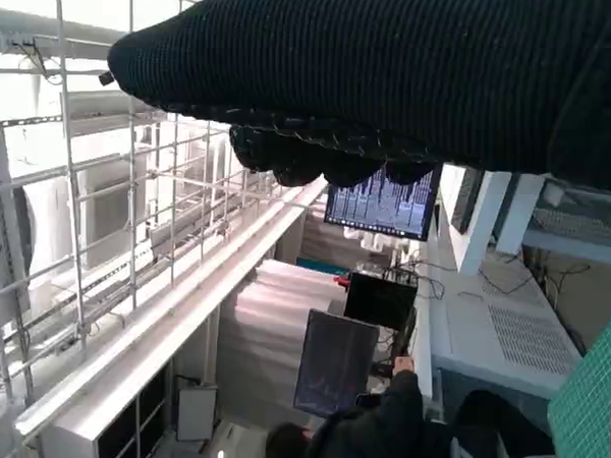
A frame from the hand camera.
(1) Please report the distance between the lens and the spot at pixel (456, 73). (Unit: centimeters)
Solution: 6.3 cm
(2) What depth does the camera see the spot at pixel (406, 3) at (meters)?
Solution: 0.065 m
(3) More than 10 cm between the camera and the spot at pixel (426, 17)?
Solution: no
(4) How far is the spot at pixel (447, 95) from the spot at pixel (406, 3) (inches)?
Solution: 0.6 in
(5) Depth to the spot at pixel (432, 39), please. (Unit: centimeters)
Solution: 6.3 cm
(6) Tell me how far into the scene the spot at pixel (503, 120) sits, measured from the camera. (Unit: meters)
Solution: 0.063 m
